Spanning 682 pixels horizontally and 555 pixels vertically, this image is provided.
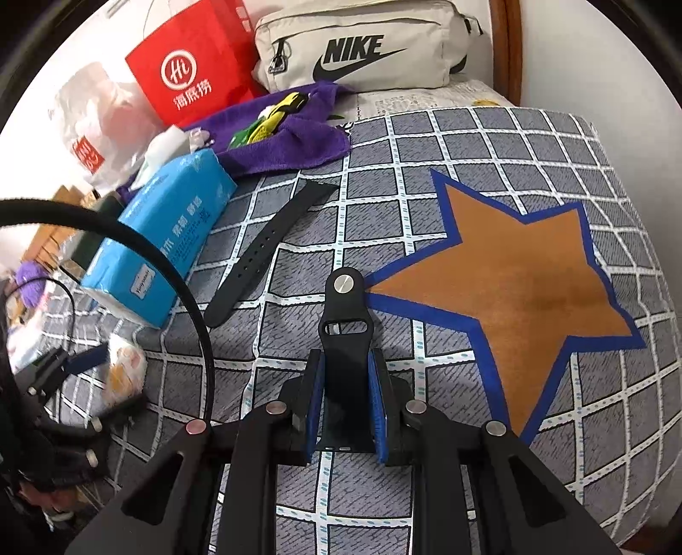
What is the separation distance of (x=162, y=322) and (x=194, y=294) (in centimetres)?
3.4

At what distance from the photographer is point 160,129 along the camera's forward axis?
0.387 metres

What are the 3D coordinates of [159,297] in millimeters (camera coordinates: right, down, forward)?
(-136, 5, 155)

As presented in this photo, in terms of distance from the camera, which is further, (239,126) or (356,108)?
(239,126)

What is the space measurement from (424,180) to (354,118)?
0.523ft

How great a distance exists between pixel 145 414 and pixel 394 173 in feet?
0.844

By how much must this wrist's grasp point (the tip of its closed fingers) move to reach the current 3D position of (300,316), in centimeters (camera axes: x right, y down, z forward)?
(-2.5, -2.3, 0.6)

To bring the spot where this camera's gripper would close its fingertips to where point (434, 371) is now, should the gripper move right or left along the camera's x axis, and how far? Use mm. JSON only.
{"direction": "right", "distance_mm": 38}

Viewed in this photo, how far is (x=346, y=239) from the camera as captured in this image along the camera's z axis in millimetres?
163

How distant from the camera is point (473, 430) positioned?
6.8 centimetres

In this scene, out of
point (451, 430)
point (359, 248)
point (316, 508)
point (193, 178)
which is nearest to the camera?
point (451, 430)

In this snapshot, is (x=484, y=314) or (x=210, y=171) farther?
(x=210, y=171)

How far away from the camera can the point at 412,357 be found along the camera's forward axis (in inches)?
4.47

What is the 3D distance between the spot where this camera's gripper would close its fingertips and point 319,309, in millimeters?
31

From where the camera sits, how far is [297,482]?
93 millimetres

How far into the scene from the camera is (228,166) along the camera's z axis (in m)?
0.212

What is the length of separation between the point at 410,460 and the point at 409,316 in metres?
0.071

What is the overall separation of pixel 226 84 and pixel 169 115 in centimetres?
15.7

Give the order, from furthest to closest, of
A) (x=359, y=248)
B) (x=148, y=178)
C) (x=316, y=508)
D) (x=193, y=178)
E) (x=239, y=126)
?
(x=239, y=126) > (x=148, y=178) > (x=193, y=178) > (x=359, y=248) > (x=316, y=508)

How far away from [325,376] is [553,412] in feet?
0.371

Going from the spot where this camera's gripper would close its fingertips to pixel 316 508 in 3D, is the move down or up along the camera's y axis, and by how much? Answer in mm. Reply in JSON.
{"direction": "down", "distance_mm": 60}

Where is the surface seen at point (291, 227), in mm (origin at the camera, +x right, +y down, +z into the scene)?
(-38, -44, 177)

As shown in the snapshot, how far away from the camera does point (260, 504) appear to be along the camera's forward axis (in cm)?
4.1

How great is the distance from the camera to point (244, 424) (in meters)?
0.068

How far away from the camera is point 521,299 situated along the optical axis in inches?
4.48

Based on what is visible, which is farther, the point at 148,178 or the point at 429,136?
the point at 148,178

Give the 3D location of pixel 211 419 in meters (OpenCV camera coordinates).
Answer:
(-0.073, 0.070, 0.116)
